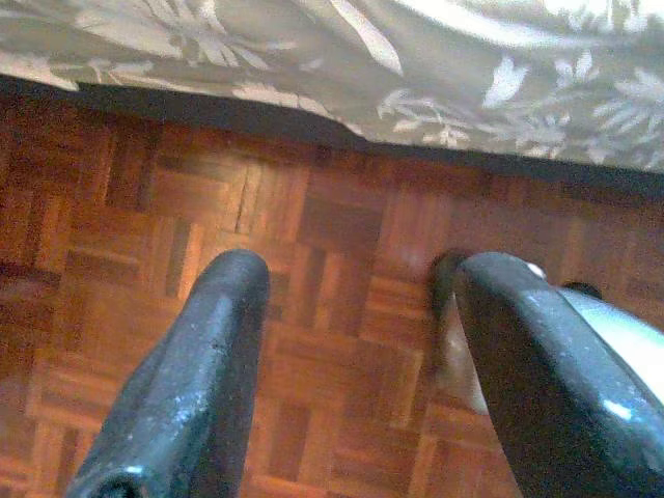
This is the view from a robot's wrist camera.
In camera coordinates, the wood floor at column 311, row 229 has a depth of 66.5 cm.
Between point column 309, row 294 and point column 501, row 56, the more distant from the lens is point column 309, row 294.
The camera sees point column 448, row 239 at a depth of 64.4 cm.
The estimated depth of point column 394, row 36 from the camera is 27.7 cm.
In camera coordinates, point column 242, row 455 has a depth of 7.2 cm.
